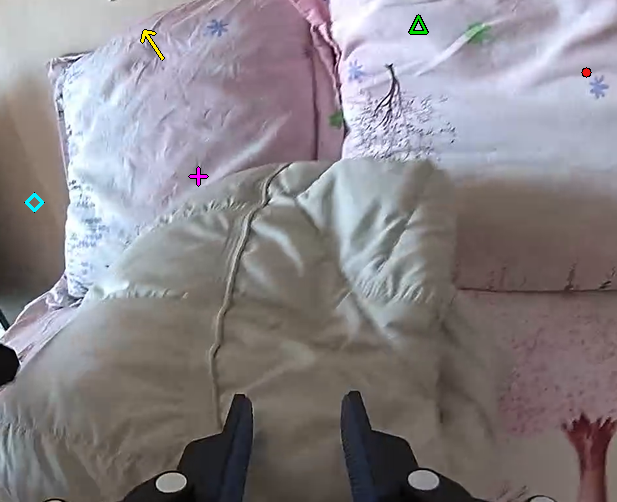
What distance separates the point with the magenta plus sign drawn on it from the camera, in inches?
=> 18.2 inches
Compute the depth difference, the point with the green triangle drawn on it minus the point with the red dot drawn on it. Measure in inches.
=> 2.4 inches
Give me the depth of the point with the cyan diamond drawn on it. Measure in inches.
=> 29.0 inches
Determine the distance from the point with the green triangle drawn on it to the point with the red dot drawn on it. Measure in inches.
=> 6.3 inches
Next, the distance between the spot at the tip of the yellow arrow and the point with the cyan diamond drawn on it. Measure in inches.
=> 20.4 inches
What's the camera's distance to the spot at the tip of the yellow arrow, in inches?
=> 17.2 inches
